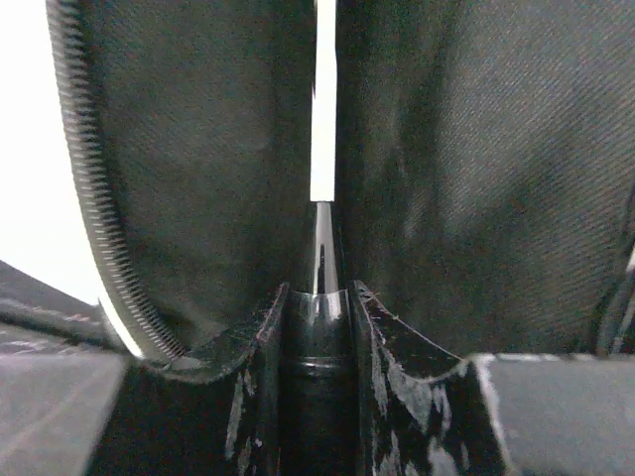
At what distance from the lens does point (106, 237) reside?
0.10 m

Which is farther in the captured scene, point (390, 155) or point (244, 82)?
point (390, 155)

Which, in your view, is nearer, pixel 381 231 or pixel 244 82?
pixel 244 82

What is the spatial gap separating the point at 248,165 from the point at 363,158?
5.7 centimetres

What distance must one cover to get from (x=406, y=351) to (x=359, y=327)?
0.059 ft

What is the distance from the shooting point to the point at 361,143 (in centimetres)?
15.9

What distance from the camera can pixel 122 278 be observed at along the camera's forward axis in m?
0.10

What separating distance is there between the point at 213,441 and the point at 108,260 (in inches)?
2.86

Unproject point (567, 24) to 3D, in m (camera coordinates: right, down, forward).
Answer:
(0.070, -0.062, 0.109)

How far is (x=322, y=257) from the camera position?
0.355ft

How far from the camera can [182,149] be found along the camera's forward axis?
0.11m

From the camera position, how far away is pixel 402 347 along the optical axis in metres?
0.09

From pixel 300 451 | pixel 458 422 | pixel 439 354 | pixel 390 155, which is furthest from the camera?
pixel 390 155

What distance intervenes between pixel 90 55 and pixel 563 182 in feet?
0.43

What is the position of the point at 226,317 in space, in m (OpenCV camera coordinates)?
(-0.031, 0.025, 0.129)

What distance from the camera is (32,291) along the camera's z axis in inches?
4.50

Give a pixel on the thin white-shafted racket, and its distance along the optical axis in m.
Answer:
(323, 149), 0.111 m

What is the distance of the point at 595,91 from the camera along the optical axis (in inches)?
4.09
